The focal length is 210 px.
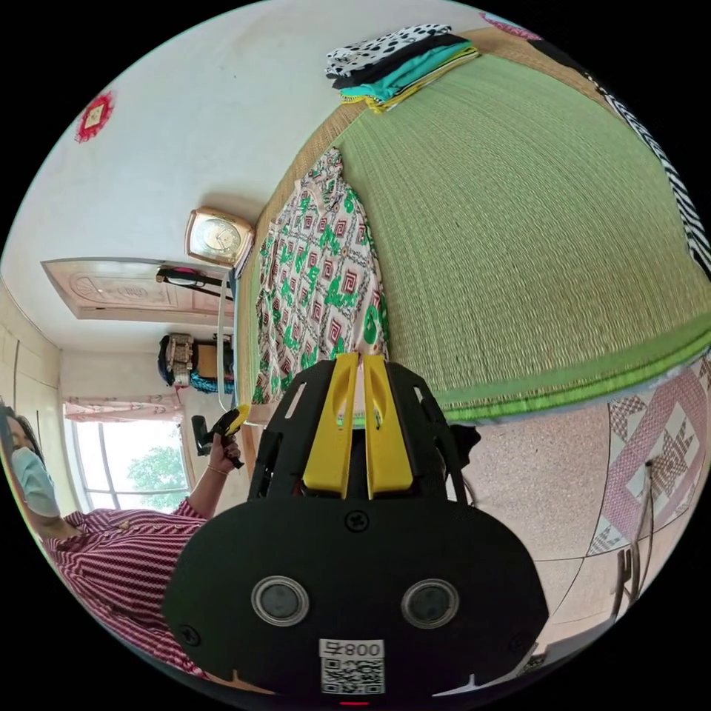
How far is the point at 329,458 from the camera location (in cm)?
6.8

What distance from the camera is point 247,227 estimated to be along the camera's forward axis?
2.751 feet

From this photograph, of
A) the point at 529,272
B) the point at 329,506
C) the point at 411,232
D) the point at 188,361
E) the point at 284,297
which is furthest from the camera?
the point at 188,361

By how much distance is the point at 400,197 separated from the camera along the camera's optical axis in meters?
0.26

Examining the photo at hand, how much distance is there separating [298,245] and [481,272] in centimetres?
48.3

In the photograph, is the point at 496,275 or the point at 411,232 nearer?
the point at 496,275

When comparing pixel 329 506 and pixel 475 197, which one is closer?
pixel 329 506

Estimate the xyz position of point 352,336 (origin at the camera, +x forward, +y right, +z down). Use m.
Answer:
(0.321, -0.007, -0.044)

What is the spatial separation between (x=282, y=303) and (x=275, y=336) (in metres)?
0.10

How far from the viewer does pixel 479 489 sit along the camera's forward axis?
71.7 centimetres

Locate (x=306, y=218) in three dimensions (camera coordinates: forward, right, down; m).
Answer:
(0.474, -0.136, -0.397)

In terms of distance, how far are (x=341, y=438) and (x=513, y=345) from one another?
0.18 metres

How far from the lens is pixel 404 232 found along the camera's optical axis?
0.26 m

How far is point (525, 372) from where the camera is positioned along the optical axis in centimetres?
15.6

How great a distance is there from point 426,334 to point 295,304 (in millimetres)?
369

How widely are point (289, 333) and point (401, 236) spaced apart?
361mm

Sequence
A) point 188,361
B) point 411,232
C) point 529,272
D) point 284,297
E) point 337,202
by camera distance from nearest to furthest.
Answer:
1. point 529,272
2. point 411,232
3. point 337,202
4. point 284,297
5. point 188,361

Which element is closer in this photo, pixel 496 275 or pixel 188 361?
pixel 496 275

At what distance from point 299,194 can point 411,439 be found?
2.412 feet

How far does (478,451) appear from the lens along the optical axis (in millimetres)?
740

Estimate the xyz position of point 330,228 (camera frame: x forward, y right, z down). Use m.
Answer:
(0.390, -0.057, -0.291)

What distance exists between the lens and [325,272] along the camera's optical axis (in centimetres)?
39.5

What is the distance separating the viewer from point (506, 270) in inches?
6.55
